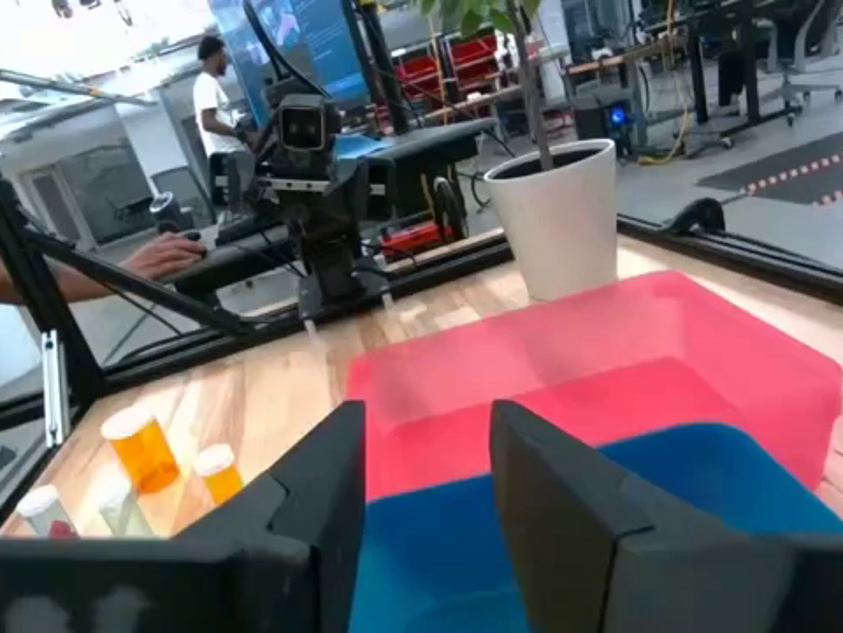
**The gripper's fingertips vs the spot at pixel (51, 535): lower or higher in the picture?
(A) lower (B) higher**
B

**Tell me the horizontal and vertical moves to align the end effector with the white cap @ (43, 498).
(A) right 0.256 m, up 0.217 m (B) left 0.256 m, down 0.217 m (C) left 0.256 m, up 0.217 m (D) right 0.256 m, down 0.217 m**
B

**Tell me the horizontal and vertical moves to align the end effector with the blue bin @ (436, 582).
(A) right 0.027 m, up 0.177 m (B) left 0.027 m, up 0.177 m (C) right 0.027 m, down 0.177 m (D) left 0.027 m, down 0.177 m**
C

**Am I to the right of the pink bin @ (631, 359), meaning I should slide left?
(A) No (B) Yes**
A

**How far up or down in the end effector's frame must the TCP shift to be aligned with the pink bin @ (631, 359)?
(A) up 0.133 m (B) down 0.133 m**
B

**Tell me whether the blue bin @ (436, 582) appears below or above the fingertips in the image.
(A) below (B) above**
A

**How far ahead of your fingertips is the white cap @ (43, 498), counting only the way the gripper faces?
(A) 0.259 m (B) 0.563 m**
A

